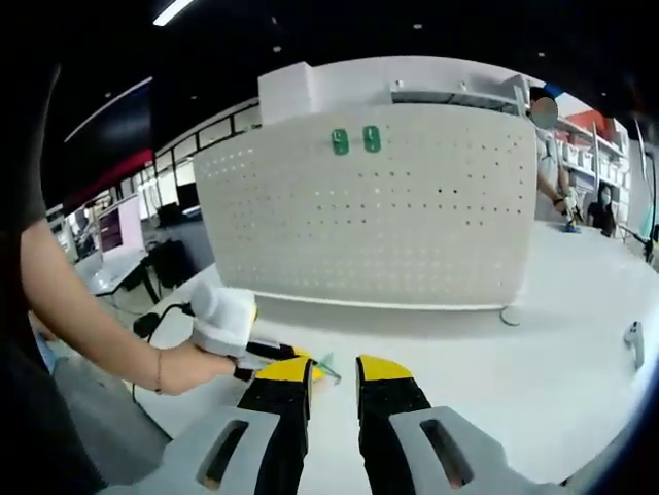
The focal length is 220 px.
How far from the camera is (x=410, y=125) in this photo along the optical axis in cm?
27.8

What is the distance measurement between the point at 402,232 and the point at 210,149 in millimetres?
440

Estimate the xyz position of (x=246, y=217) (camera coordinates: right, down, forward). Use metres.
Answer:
(-0.184, -0.082, 0.433)

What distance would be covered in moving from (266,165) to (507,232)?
1.503 feet

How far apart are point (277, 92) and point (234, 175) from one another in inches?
107.84

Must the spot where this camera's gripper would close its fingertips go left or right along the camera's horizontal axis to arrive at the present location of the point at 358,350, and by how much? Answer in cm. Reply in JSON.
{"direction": "right", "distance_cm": 3.0}

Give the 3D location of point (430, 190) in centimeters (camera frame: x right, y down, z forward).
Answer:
(15.5, -10.4, 31.2)

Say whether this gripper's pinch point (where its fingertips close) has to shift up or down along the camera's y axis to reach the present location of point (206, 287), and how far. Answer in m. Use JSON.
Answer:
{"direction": "up", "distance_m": 0.025}

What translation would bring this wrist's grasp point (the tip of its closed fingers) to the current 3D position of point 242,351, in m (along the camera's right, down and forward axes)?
(-0.110, 0.048, 0.078)

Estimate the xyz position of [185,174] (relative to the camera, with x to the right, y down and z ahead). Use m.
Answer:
(-3.346, -1.832, 3.875)

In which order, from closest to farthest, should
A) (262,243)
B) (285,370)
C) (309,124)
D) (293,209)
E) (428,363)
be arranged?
(285,370)
(428,363)
(309,124)
(293,209)
(262,243)

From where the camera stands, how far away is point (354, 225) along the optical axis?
37.5 cm

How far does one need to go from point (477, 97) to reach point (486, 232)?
2.386 meters

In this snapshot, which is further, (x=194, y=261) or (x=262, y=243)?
(x=194, y=261)

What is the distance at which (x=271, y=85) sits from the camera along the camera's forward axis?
2.180 metres

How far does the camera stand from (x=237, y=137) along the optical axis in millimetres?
363

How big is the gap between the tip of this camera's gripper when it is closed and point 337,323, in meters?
0.282

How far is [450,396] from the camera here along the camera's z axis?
21.8 centimetres

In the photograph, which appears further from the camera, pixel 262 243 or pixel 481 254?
pixel 262 243

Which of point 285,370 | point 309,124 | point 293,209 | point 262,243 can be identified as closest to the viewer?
point 285,370

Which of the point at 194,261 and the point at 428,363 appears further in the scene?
the point at 194,261

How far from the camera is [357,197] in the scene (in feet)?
1.157

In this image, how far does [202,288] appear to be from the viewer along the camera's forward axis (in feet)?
0.610

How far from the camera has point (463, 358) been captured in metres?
0.271

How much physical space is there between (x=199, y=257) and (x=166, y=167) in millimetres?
3787

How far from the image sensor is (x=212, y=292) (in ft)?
0.603

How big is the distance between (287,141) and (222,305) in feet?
0.964
